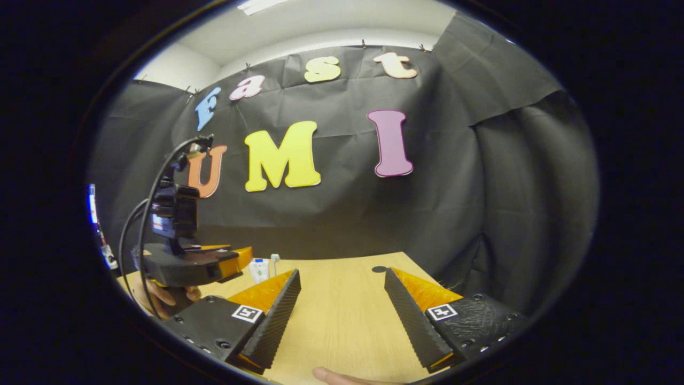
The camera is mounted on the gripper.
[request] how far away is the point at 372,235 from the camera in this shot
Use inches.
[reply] The camera is 26.6 inches from the point at 372,235.
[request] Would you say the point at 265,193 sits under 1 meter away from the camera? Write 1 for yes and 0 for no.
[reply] 1
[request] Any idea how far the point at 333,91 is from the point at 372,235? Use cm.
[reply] approx 77.4 centimeters
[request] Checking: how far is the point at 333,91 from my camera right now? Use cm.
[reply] Close to 67.8 centimeters.
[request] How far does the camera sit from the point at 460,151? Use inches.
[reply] I'd say 23.0 inches.
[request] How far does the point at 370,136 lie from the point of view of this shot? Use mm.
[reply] Roughly 633 millimeters.
